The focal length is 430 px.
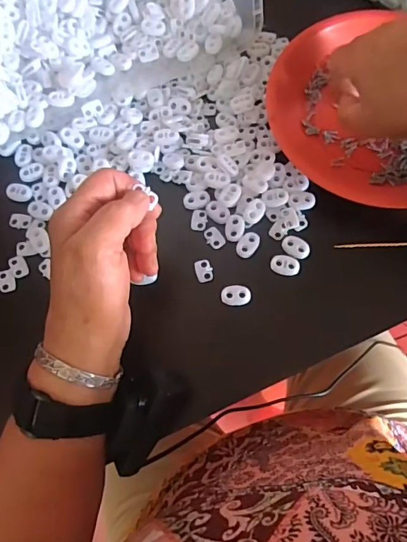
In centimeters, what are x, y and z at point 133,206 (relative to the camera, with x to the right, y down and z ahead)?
(-4.2, -3.8, 26.0)

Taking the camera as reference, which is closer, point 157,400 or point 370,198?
point 157,400

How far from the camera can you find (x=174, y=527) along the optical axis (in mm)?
268

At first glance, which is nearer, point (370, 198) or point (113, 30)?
point (370, 198)

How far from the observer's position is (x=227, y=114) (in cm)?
39.6

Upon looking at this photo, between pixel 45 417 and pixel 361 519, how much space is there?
6.81 inches

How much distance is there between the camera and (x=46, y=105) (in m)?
0.384

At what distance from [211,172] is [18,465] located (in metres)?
0.257

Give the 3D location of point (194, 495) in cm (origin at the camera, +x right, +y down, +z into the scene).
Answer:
(-0.6, 16.8, 32.5)

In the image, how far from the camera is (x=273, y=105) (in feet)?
1.218

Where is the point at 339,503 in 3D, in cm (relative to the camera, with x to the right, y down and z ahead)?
(6.7, 11.6, 21.6)

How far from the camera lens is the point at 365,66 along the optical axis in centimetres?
31.2

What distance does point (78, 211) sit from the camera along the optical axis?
0.258m

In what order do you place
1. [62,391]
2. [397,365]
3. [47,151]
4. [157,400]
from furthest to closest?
[397,365]
[47,151]
[157,400]
[62,391]

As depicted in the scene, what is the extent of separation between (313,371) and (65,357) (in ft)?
1.312

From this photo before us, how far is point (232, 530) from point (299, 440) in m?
0.151

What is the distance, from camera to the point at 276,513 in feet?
0.761

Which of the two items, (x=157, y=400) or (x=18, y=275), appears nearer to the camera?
(x=157, y=400)

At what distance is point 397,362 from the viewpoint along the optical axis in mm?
546

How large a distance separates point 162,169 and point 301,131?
128mm

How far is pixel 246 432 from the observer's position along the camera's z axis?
1.335 feet

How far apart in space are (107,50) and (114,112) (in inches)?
2.51

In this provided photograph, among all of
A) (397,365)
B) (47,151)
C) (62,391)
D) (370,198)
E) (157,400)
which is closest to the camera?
(62,391)
